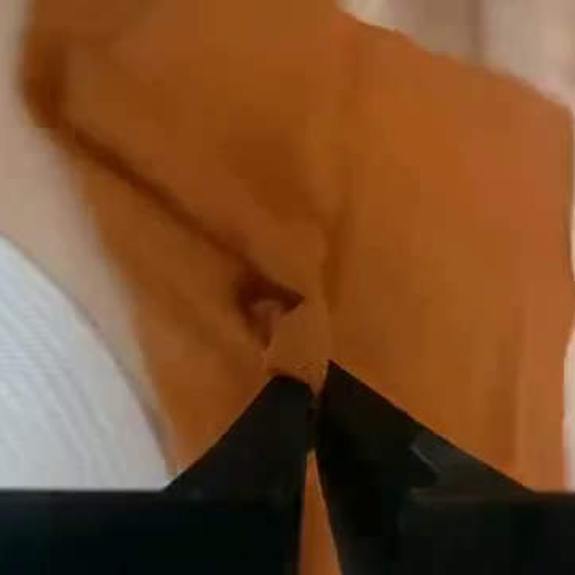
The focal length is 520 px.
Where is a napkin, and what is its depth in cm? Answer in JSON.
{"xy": [414, 210], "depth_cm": 21.3}
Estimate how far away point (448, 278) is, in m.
0.208
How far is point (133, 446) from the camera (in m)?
0.177
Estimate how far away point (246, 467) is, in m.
0.062
